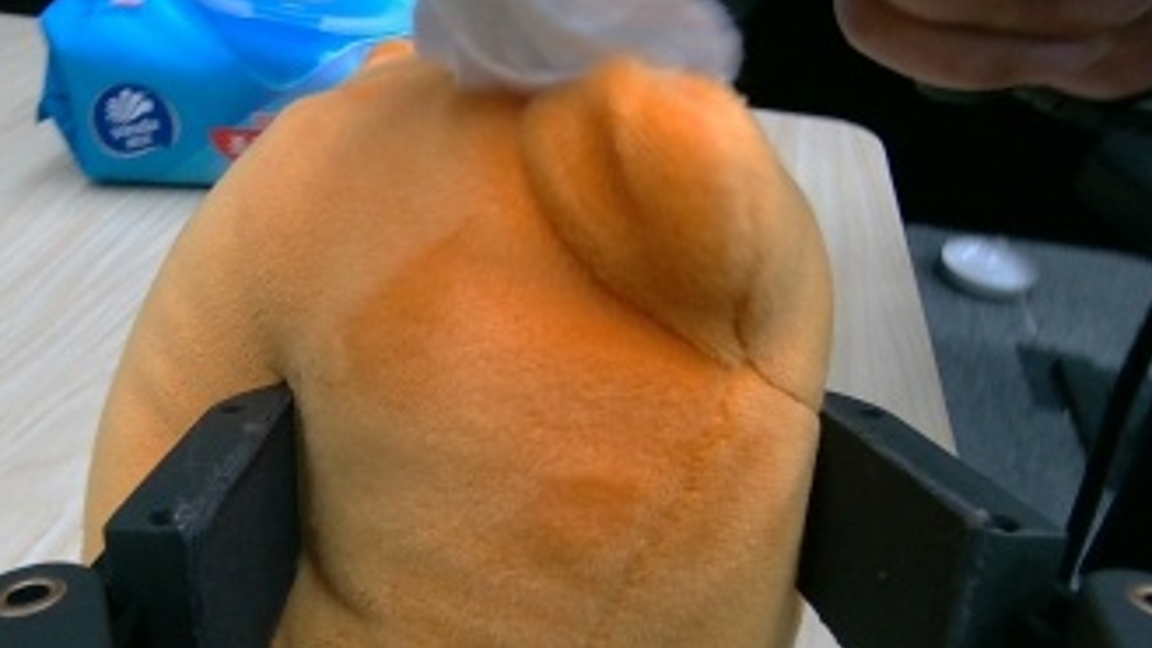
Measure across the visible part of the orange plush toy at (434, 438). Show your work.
Physical size ≈ 8.6 cm
Opposite edges: (105, 407), (809, 474)
Apparent size = √((809 - 105)² + (474 - 407)²) = 707 px
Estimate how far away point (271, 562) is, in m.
0.08
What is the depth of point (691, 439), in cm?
7.5
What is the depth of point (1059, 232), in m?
1.29
